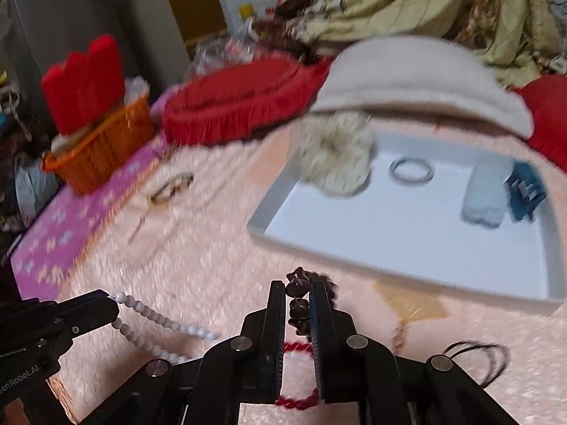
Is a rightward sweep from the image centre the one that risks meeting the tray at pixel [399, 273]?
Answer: yes
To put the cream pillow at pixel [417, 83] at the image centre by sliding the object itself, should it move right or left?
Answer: left
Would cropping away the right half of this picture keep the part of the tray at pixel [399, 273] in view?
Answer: no
